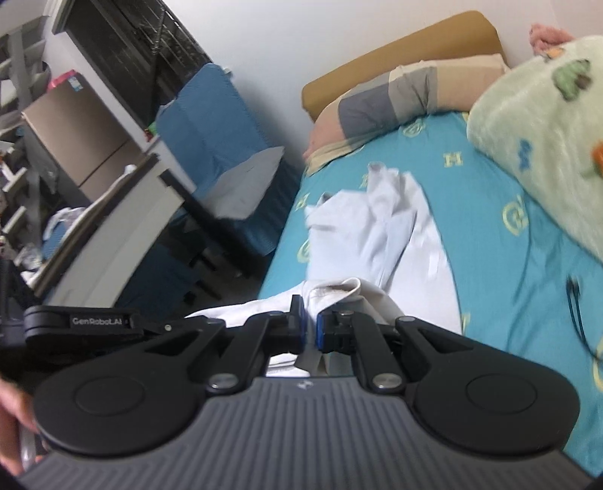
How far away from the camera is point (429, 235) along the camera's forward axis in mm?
404

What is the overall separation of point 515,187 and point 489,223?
0.093 metres

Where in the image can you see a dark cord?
[577, 313]

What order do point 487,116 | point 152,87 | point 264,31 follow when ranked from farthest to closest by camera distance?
point 152,87 → point 264,31 → point 487,116

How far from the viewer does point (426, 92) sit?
62.6cm

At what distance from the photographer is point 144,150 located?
1701 mm

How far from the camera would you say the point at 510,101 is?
0.318 metres

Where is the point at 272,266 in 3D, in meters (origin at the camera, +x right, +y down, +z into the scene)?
(-0.072, 0.084, 0.626)

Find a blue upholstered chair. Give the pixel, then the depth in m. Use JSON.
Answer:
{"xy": [211, 128], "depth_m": 1.228}

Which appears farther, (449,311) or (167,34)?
(167,34)

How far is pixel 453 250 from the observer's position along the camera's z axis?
14.43 inches

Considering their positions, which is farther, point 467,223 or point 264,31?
point 264,31

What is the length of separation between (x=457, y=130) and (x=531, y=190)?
0.965ft

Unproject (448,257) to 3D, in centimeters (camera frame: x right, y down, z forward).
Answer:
(20.9, 4.1, 36.3)

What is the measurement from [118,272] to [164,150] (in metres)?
1.320

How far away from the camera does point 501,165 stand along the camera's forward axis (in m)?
0.389

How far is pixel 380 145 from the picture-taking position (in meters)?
0.703

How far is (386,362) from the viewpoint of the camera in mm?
62

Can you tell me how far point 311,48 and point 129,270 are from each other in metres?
1.085
